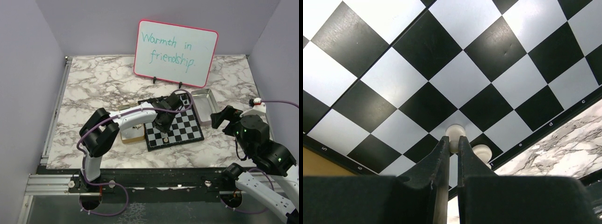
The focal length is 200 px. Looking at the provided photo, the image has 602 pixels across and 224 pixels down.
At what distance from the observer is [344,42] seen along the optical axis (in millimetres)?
124

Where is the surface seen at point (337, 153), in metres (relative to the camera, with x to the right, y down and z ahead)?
(-0.092, 0.033, 0.167)

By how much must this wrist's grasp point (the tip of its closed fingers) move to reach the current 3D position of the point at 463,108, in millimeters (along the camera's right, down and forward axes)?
(7, -23, 4)

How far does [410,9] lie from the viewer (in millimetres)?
117

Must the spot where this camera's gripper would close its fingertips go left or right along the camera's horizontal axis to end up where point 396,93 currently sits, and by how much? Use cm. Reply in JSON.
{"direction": "left", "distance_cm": 4.1}

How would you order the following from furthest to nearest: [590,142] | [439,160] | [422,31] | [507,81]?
[590,142] → [507,81] → [422,31] → [439,160]

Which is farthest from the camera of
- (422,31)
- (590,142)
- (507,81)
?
(590,142)

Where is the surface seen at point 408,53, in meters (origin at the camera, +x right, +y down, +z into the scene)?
(-0.028, -0.037, 0.130)

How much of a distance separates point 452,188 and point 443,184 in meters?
0.038

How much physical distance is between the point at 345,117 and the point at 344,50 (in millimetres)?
49

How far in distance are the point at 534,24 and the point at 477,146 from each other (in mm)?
102

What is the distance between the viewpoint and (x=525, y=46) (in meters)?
0.133

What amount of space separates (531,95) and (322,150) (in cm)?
16.8

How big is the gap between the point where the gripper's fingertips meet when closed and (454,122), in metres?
0.016

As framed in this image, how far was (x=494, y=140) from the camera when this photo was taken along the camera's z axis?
0.565ft

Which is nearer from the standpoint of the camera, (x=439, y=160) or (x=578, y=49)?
(x=439, y=160)

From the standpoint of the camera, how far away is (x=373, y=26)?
0.395 feet

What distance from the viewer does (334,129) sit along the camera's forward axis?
15.5 cm

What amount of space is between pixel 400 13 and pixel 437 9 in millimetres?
21

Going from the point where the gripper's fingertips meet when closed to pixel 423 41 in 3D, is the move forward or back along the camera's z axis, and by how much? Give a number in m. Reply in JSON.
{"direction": "back", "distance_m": 0.023}

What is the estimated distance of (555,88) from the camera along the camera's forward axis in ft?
0.494

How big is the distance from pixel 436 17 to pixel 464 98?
5.7 centimetres

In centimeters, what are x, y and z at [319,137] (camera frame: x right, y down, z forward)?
(-10.0, 1.9, 15.7)

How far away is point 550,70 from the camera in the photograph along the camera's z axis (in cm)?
14.3

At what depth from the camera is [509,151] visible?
7.14 inches

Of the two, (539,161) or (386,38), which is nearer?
(386,38)

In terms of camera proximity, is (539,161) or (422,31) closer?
(422,31)
